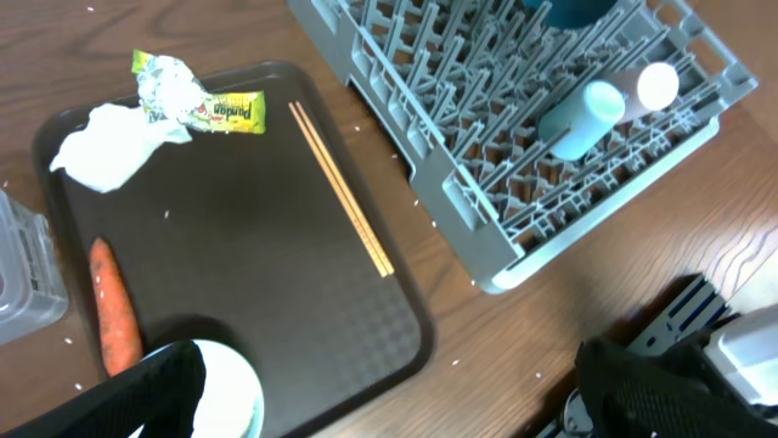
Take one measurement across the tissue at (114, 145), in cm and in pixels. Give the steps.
Real span ≈ 7.4 cm
Edge pixels: (92, 111), (133, 173)
Span in the image = sqrt((133 - 92)^2 + (173 - 111)^2) = 74 px
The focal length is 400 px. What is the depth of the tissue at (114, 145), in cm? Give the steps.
Distance = focal length * real span / span in the image = 400 * 7.4 / 74 = 40.0 cm
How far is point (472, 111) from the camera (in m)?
0.54
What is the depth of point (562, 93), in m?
0.55
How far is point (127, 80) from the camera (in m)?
0.45
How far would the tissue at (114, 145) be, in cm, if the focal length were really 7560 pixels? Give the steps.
Distance = focal length * real span / span in the image = 7560 * 7.4 / 74 = 756.0 cm
